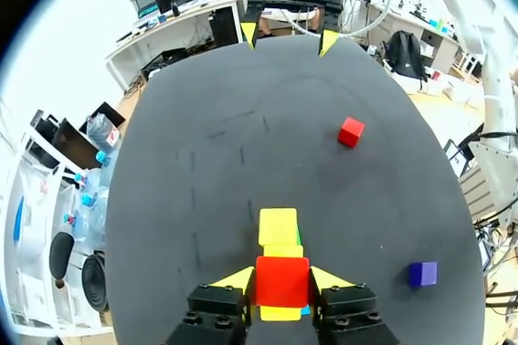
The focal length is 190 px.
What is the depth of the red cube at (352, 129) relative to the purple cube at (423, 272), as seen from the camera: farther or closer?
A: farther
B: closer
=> A
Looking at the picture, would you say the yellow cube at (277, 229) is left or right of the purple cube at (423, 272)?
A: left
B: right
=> A
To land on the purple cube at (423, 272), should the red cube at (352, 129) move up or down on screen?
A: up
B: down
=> B
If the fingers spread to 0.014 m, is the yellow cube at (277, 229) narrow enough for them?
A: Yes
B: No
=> B
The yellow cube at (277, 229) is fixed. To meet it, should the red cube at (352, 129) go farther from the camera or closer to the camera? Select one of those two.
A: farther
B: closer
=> B
